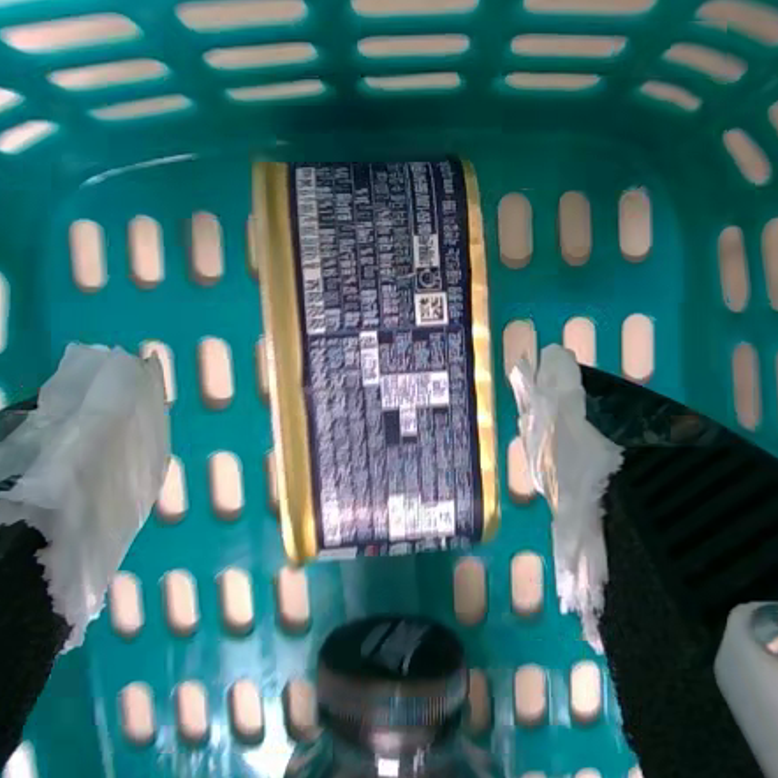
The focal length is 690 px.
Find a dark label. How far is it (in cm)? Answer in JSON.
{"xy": [382, 263], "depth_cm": 15.5}
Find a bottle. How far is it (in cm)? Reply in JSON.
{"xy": [391, 748], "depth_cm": 16.5}
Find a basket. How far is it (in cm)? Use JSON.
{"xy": [708, 145], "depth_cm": 18.1}
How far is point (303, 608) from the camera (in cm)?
21.3
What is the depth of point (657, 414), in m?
0.106
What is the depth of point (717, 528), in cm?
8.4
